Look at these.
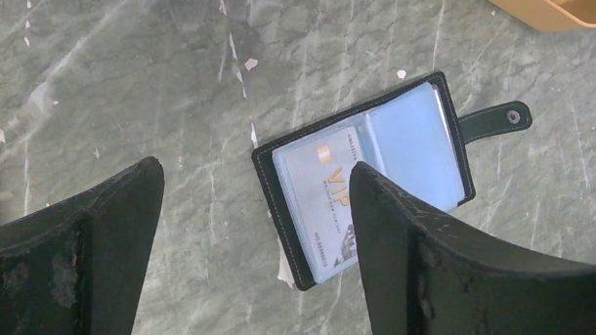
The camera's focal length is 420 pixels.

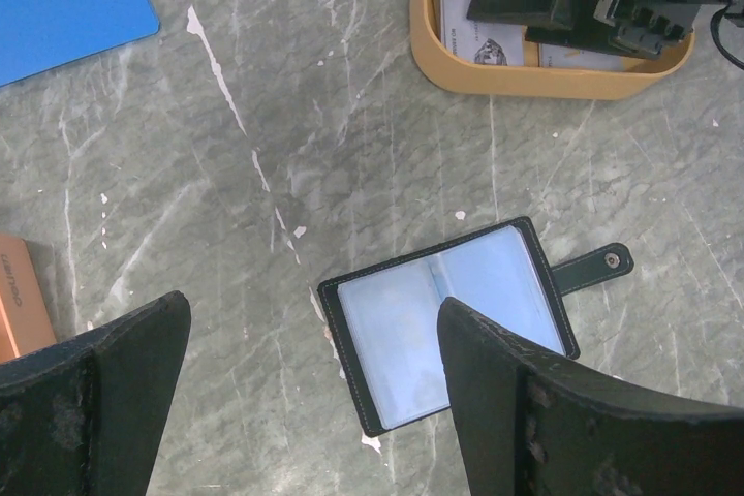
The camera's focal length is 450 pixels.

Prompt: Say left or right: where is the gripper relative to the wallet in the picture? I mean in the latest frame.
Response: left

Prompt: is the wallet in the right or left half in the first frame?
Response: right

